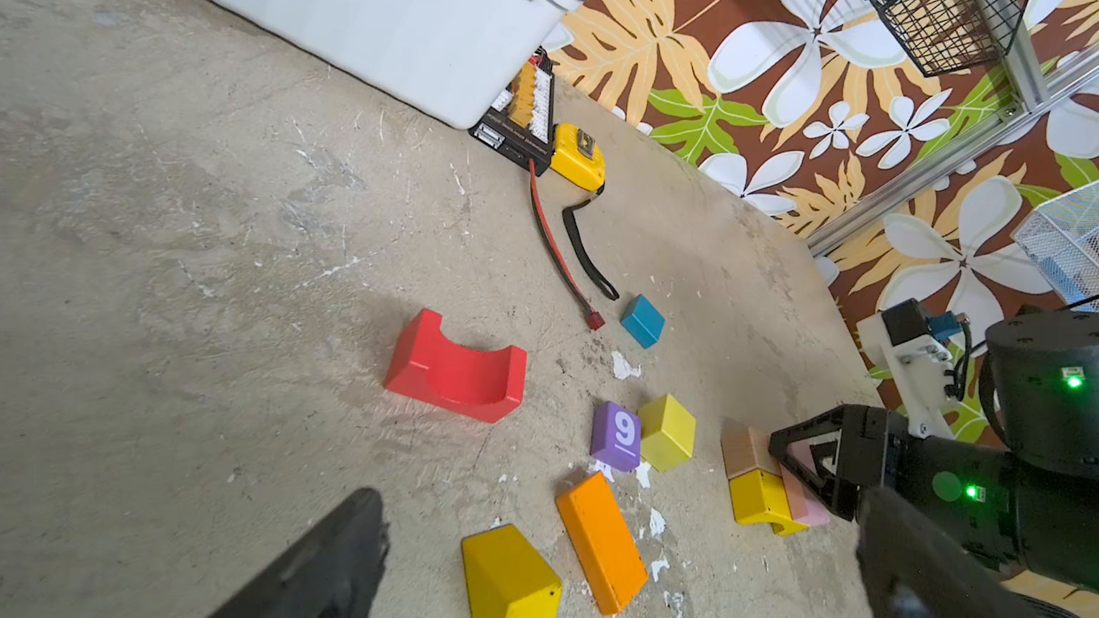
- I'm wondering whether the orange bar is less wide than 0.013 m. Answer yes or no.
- no
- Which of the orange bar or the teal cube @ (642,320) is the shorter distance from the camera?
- the orange bar
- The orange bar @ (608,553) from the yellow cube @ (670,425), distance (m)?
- 0.084 m
